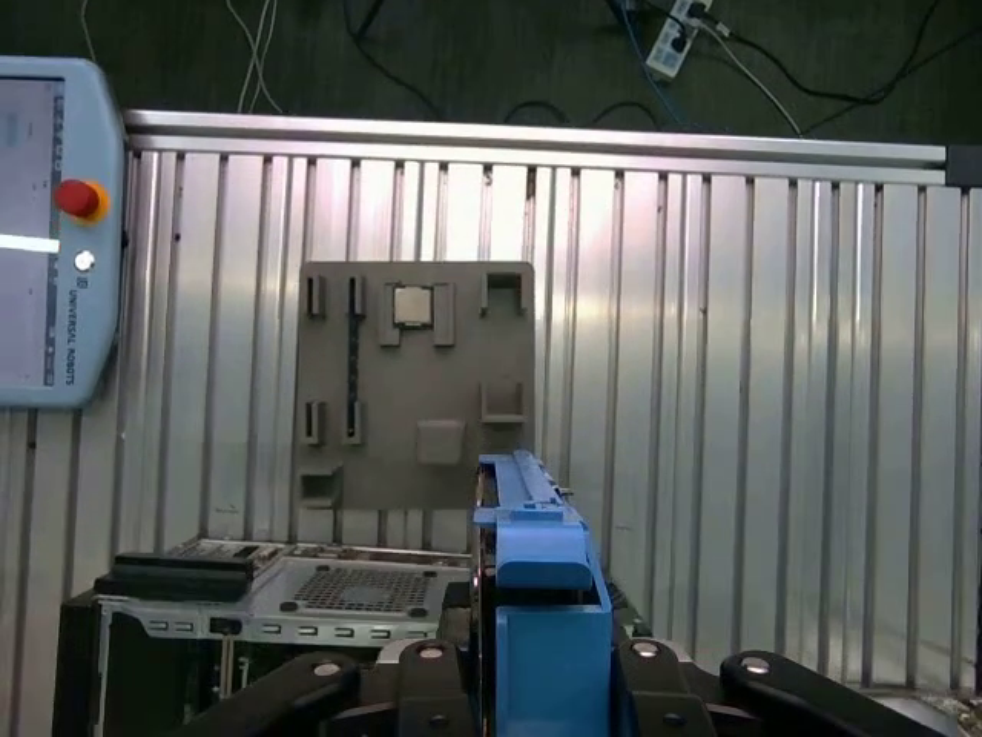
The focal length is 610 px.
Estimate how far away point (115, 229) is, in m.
0.514
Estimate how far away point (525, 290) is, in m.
0.541
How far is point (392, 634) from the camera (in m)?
0.366
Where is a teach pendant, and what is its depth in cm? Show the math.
Position in the image: (46, 231)
Endpoints: (62, 59), (62, 407)
Size in the image = 407 − 59 = 348 px
Physical size ≈ 29.6 cm
Depth = focal length × physical size / size in the image = 610 × 29.6 / 348 = 51.9 cm
